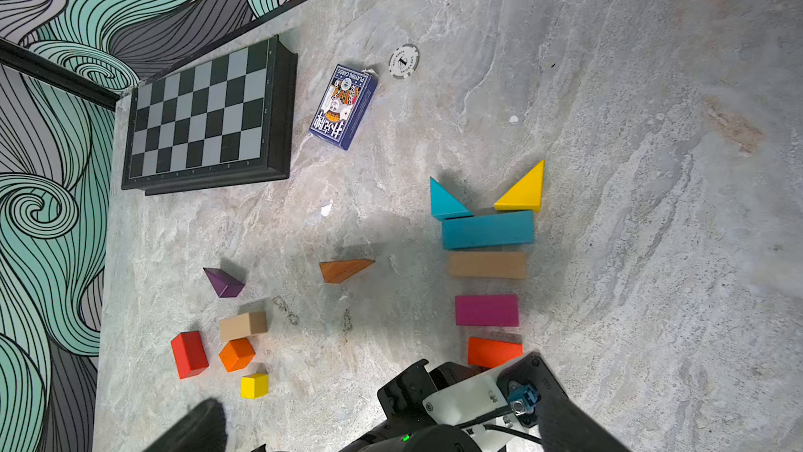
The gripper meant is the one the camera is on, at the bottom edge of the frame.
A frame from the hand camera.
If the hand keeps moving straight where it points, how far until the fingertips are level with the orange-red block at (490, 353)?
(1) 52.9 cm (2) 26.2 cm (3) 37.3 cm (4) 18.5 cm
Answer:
(4) 18.5 cm
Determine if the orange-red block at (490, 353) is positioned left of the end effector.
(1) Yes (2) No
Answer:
(2) No
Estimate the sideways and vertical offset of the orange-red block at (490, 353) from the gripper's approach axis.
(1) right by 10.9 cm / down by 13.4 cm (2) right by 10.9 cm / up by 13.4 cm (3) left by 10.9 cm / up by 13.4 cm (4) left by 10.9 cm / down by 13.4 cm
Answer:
(1) right by 10.9 cm / down by 13.4 cm
